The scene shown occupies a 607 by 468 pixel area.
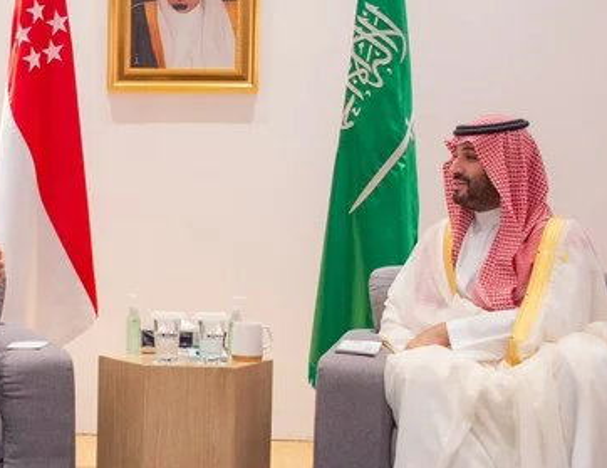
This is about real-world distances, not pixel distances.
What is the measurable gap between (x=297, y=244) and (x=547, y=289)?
5.79 ft

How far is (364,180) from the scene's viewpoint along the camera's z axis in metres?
4.40

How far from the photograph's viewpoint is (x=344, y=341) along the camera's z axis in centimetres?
343

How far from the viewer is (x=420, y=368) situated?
309cm

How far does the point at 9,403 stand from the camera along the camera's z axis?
125 inches

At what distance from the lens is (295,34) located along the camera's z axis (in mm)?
4886

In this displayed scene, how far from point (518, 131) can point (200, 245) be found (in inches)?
70.8

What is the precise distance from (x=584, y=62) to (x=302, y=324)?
145 cm

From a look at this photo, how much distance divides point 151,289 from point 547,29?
1791mm

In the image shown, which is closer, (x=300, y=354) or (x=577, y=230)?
(x=577, y=230)

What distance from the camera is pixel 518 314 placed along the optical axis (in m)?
3.25

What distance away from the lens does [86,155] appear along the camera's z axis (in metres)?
4.85

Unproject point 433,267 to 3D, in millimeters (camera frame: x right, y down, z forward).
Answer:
(355, 92, 3530)

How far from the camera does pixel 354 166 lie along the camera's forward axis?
4.41 m

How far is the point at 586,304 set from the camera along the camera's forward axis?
10.8 ft

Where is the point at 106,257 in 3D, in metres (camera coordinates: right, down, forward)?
(-0.76, 0.09, 4.87)

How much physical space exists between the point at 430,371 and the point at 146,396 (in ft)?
2.47

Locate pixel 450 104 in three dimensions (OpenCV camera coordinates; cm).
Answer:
(56, -49, 492)

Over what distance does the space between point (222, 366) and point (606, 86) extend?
227 cm

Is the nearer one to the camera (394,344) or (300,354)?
(394,344)

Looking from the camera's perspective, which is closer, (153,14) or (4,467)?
(4,467)
